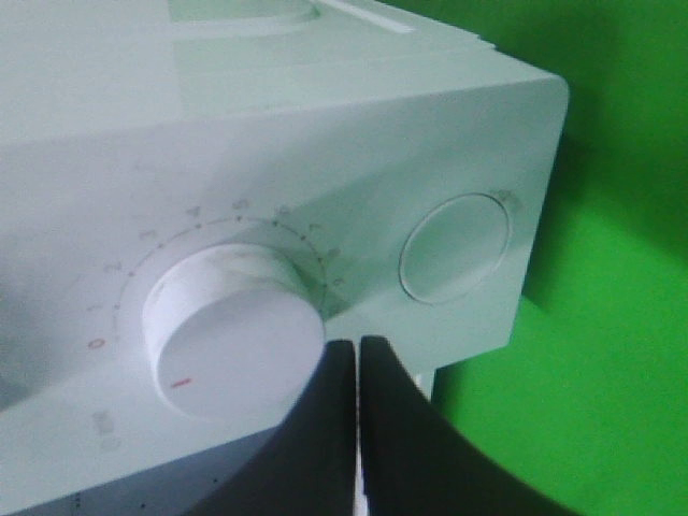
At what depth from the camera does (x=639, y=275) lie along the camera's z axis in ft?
0.472

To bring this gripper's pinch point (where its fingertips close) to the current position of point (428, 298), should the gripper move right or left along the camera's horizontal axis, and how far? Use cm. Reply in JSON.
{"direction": "right", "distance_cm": 2.3}

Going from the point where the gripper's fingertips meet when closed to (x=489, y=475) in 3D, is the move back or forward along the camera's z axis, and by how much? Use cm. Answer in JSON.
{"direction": "back", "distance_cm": 5.0}

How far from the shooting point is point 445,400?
256 millimetres

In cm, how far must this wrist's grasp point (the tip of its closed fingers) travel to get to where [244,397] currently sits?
2.3

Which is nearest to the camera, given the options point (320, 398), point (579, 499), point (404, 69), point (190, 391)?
point (320, 398)

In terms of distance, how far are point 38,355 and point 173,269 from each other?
1.34 inches

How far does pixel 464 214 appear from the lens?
137mm

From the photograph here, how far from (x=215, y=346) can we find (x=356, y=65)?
77 millimetres

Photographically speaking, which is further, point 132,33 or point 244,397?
point 132,33

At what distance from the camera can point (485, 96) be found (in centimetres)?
12.4

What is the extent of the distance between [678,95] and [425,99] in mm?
60

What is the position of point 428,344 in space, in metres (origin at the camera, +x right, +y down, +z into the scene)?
(0.025, 0.032, 0.161)

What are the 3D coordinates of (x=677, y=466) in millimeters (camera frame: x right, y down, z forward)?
(87, 59, 141)

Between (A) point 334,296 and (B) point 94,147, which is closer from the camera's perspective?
(B) point 94,147

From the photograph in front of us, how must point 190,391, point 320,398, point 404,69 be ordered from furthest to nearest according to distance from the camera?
point 404,69 → point 190,391 → point 320,398

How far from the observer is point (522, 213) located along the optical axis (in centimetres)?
14.6

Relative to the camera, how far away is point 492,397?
0.217 meters

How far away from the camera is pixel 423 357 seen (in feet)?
0.535

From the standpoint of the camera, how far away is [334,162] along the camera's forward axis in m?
0.115

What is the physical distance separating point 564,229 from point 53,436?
149 millimetres

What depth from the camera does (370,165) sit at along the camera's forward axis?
0.390ft

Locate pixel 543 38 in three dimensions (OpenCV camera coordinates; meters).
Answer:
(0.059, -0.059, 0.160)

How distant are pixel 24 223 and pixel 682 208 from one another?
0.142 m

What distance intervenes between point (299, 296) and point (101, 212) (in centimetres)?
4.1

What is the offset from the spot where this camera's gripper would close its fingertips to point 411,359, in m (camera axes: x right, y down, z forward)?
(0.020, 0.005, 0.041)

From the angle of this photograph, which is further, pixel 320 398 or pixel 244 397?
pixel 244 397
